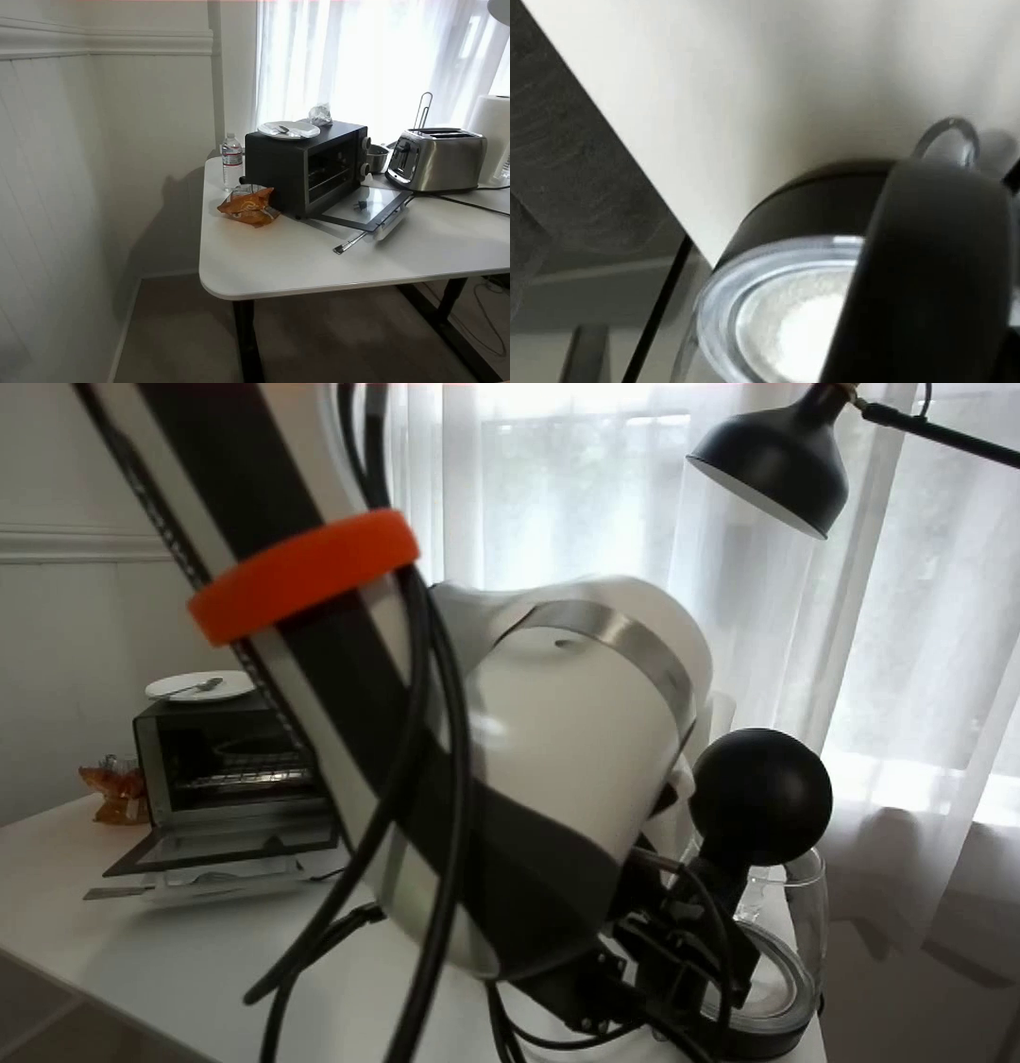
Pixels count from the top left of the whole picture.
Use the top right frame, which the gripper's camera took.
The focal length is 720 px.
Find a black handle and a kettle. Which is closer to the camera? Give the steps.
Black handle: at (901, 334), depth: about 15.6 cm
Kettle: at (737, 357), depth: about 32.9 cm
Comparison: 15.6 < 32.9
Closer: black handle
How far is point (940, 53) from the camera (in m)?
0.246
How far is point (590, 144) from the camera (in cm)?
85.0
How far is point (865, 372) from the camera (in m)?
0.153
